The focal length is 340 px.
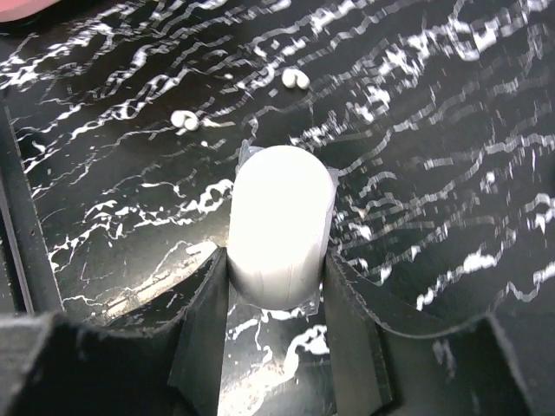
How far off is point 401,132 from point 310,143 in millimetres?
92

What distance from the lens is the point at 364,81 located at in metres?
0.37

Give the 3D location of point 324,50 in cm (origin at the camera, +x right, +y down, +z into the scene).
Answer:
(5.1, -18.6, 38.9)

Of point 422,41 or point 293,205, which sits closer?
point 293,205

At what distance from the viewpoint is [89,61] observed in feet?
1.40

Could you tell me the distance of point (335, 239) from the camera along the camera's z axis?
1.040ft

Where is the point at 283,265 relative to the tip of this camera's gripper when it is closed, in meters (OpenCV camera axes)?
(0.003, 0.001, -0.022)

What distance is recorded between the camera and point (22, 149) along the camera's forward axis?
394 millimetres

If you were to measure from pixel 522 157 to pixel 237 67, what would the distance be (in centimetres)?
31.5

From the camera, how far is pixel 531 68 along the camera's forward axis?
35.2cm

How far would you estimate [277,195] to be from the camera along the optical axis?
0.407 ft

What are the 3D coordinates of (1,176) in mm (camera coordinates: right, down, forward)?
(-322, -41, 387)

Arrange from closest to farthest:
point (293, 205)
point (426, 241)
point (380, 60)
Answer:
1. point (293, 205)
2. point (426, 241)
3. point (380, 60)

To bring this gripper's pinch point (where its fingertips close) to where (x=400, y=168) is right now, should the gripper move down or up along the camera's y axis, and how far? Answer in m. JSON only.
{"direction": "up", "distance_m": 0.062}

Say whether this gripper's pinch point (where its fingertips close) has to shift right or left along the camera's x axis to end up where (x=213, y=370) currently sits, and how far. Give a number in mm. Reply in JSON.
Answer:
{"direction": "left", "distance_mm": 20}

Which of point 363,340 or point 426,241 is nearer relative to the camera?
point 363,340

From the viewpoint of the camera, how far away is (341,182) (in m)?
0.33

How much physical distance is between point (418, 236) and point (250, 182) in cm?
23.1

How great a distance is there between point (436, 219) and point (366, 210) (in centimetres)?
6.4

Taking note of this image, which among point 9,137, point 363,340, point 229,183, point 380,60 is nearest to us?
point 363,340

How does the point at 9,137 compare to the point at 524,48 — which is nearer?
the point at 524,48

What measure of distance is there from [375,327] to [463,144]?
32.1 centimetres

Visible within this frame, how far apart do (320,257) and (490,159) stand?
0.907ft

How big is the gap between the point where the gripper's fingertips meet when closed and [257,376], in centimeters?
18.3

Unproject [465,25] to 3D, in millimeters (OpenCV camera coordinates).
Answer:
(208, -210, 379)

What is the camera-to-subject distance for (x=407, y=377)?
5.5 centimetres

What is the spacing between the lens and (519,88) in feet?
1.13
